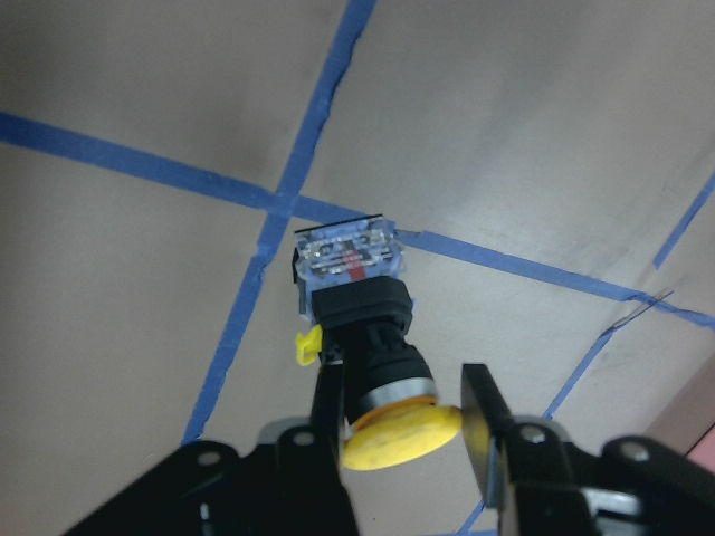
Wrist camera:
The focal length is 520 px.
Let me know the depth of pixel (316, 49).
17.1 cm

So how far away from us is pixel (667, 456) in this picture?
10.3 cm

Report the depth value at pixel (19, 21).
14.1 cm

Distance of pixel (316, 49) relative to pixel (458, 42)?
5.2 cm

